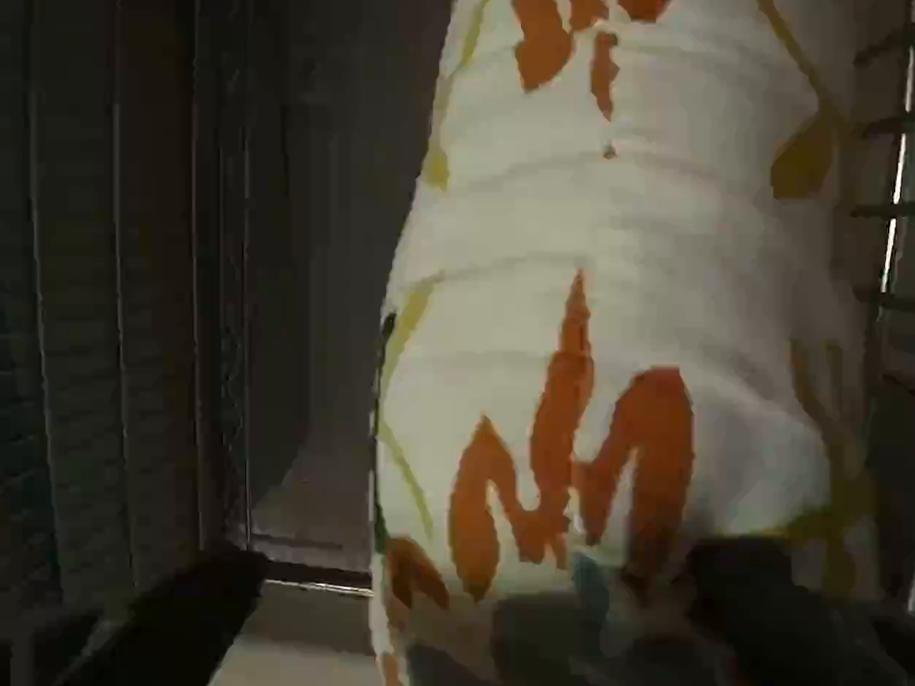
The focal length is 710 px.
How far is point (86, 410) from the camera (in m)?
0.421
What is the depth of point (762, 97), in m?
0.106
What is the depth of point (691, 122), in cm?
10.4
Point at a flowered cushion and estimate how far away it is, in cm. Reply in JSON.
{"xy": [625, 365], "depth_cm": 9.6}
